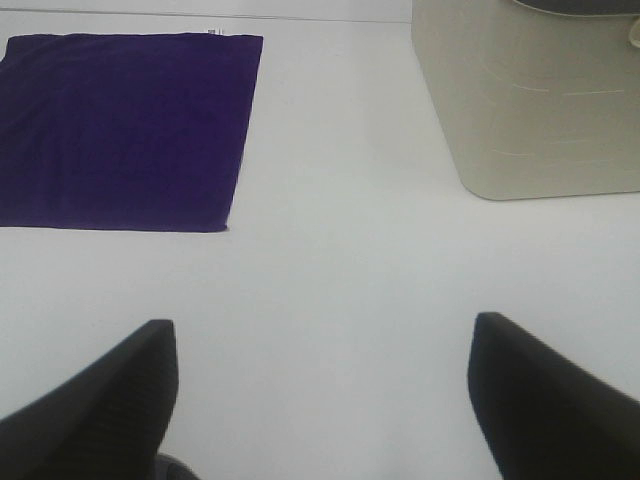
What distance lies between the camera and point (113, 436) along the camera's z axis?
8.7cm

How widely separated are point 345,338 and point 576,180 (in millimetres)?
238

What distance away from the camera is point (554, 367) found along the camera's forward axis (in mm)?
91

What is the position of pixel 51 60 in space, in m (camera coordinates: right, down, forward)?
(-0.308, -0.186, 0.580)

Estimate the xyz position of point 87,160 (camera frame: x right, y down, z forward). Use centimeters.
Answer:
(-22.3, -6.0, 48.4)

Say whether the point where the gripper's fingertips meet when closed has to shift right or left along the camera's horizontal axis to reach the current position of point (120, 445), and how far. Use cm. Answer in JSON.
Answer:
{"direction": "left", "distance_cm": 3.6}

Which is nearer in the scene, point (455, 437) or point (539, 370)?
point (539, 370)

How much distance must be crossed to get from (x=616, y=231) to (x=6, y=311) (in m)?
0.490

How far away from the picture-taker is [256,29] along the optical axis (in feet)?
2.042

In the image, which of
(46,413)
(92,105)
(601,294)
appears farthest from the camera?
(92,105)

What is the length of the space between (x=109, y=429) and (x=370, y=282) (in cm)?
31.4

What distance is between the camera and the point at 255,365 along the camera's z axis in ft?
1.144

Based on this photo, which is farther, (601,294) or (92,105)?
(92,105)

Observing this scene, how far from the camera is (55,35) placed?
2.027 feet

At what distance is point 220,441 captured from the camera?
31.7cm

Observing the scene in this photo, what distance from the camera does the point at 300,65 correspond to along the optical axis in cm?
57.4

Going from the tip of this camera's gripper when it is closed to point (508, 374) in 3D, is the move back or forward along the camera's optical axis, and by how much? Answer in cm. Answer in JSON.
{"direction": "back", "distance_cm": 2.1}

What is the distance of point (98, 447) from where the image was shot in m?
0.081

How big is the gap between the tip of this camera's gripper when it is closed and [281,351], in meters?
0.244

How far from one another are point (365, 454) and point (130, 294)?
0.212 m

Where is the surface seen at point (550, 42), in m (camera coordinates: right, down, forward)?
(0.141, -0.111, 0.310)

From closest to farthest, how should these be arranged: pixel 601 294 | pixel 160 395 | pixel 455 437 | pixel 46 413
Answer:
pixel 46 413 < pixel 160 395 < pixel 455 437 < pixel 601 294

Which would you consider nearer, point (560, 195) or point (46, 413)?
point (46, 413)

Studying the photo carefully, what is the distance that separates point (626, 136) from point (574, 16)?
5.24 inches

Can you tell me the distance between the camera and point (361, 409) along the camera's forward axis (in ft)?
1.078

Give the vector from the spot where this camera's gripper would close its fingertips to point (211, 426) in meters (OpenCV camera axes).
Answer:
(-0.070, 0.099, 0.203)

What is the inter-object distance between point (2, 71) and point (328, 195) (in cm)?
41.2
